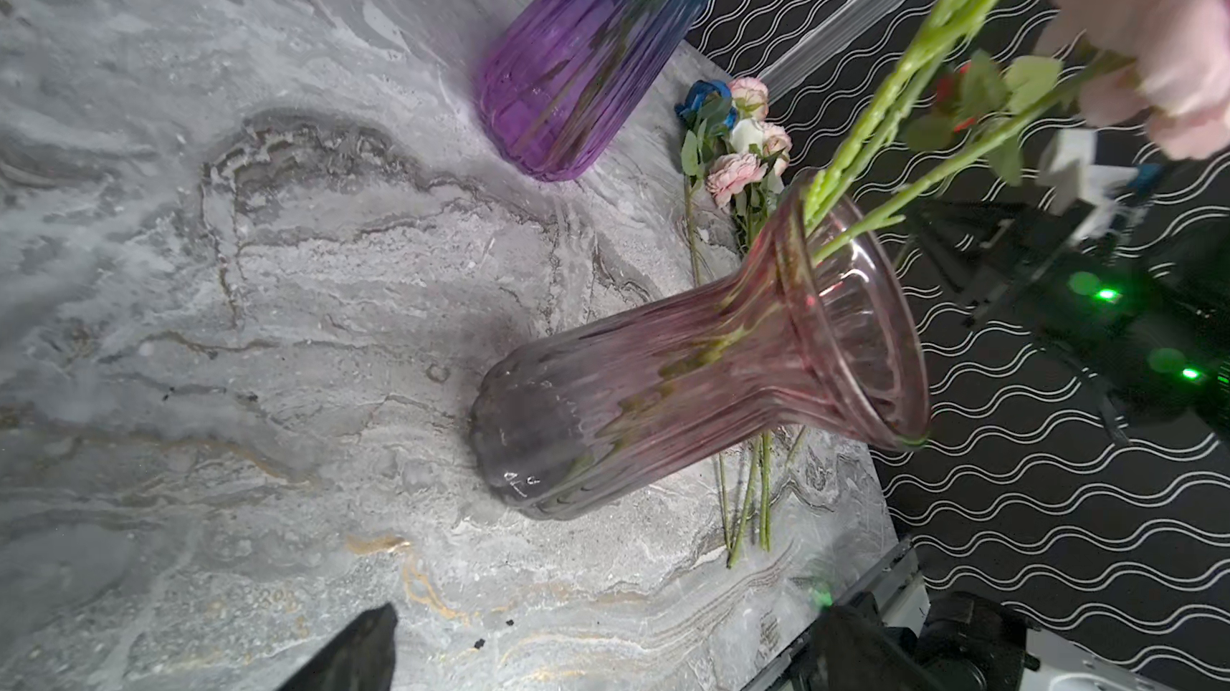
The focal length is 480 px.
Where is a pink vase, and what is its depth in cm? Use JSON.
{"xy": [623, 398], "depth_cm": 21.1}
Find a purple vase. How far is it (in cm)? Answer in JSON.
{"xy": [580, 55], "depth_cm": 32.0}
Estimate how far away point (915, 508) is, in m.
0.68
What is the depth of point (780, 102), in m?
0.86
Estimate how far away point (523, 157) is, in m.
0.36
